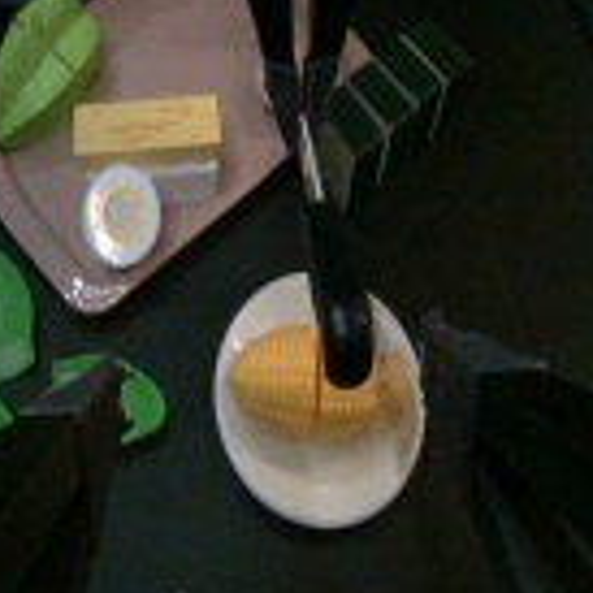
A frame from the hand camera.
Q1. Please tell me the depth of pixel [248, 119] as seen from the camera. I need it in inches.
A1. About 15.3 inches.

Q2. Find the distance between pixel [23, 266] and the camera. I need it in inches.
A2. About 13.3 inches.

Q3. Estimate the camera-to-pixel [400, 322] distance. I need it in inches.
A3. About 13.6 inches.

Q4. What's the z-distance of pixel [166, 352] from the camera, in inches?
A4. About 12.8 inches.

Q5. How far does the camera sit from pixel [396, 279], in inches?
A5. About 14.0 inches.

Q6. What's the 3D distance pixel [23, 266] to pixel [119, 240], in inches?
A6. About 2.2 inches.

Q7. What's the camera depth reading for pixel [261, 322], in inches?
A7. About 13.0 inches.

